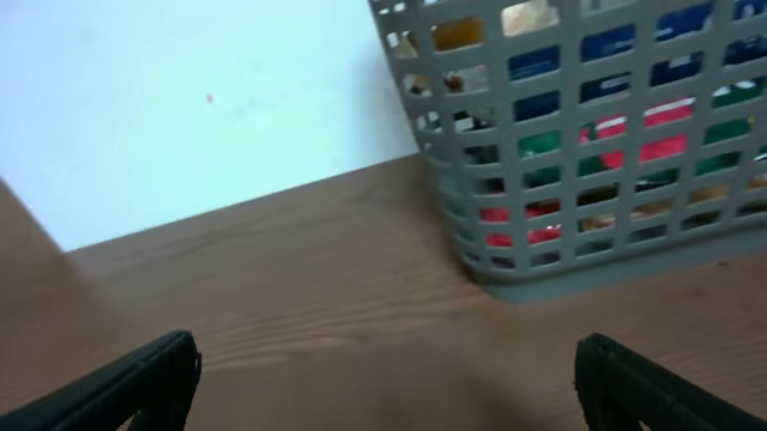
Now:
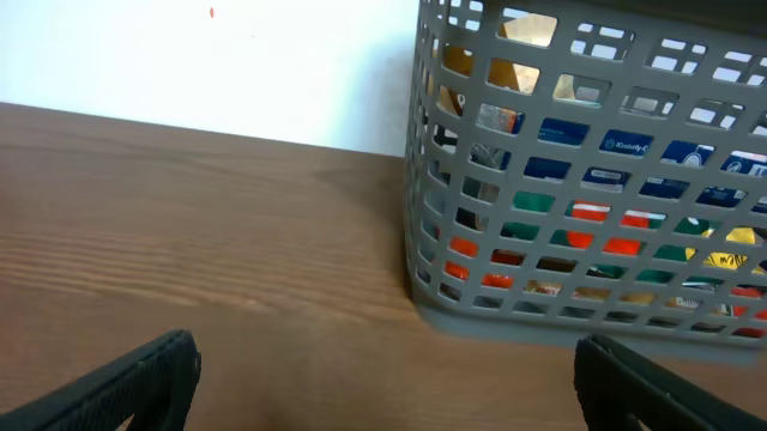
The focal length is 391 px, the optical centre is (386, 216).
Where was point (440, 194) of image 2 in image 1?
[448, 174]
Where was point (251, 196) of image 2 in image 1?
[301, 243]
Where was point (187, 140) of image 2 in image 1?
[235, 216]
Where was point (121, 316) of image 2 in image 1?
[225, 390]
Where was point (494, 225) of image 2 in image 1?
[512, 182]
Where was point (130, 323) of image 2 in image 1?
[233, 394]
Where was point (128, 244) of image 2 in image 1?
[213, 325]
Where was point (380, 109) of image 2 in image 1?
[387, 114]
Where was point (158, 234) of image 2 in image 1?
[234, 307]
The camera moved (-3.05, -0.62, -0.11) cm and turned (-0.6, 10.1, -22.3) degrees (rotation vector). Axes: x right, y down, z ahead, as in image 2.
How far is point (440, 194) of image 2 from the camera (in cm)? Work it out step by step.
In image 1: (448, 174)
Lens distortion: small
With the camera's turn undone = (448, 174) rotated by (0.6, -10.1, 22.3) degrees = (392, 184)
Disparity in x = 392 - 440 = -48 px
Pixels from centre = 392 - 386 = 6 px
Depth = (focal length · move right - pixels from centre · move ahead) / disparity = (391 · (-3.05) - 6 · (-0.11)) / (-48) = (-1192.55 - (-0.66)) / (-48) = -1191.89 / (-48) = 24.8 cm
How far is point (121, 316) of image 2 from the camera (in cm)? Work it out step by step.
In image 1: (225, 390)
Lens distortion: small
With the camera's turn undone = (225, 390) rotated by (0.6, -10.1, 22.3) degrees = (78, 308)
Disparity in x = 78 - 121 = -43 px
Pixels from centre = 78 - 386 = -308 px
Depth = (focal length · move right - pixels from centre · move ahead) / disparity = (391 · (-3.05) - (-308) · (-0.11)) / (-43) = (-1192.55 - 33.88) / (-43) = -1226.43 / (-43) = 28.5 cm
